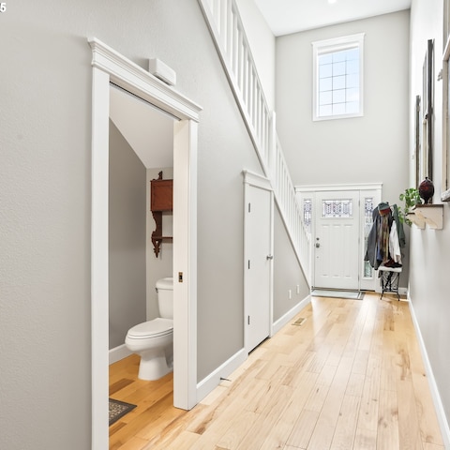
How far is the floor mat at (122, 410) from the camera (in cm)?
240.8
